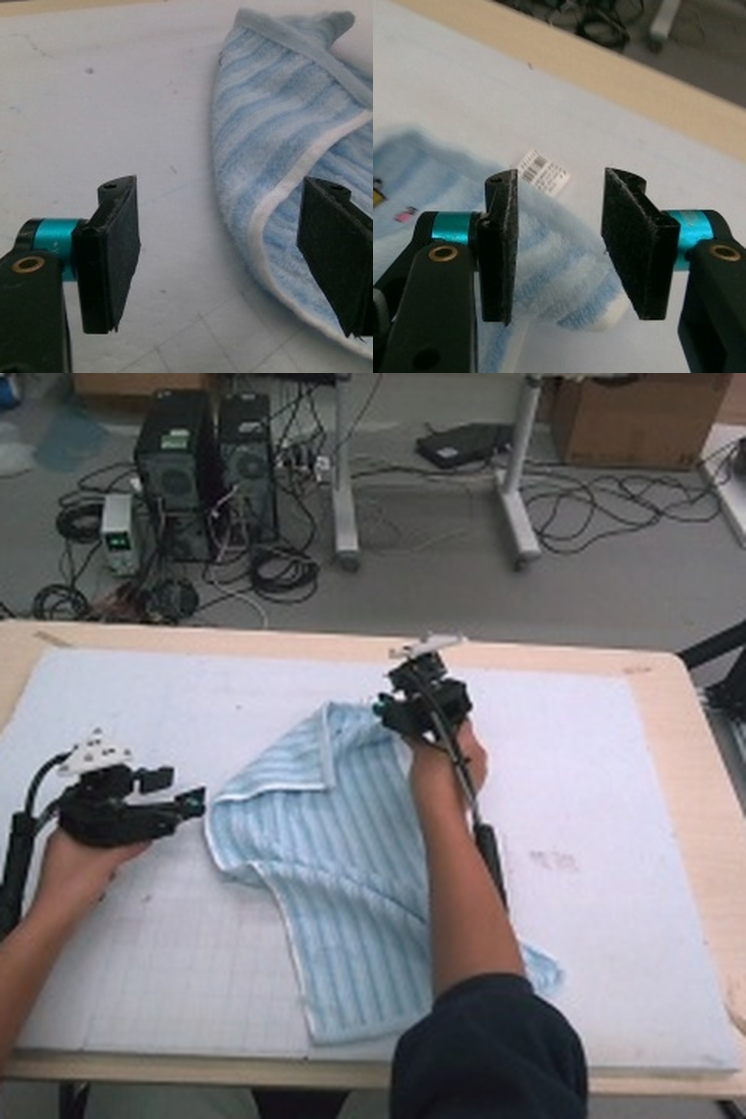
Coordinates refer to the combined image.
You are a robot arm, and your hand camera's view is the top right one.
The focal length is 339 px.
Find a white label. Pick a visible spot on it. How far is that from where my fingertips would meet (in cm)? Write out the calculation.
Where the fingertips would meet: at (553, 205), depth ≈ 11.2 cm
White label: at (544, 173), depth ≈ 18.1 cm
Ahead = object depth − fingertip depth = 18.1 − 11.2 = 6.9 cm
Right of the fingertips ≈ 0.1 cm
Down from the fingertips ≈ -1.3 cm
Straight-line distance = √(ahead² + right² + down²) = √(6.9² + 0.1² + (-1.3)²) = 7.0 cm
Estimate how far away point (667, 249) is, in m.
0.07
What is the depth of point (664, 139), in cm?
20.1
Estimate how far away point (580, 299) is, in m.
0.15
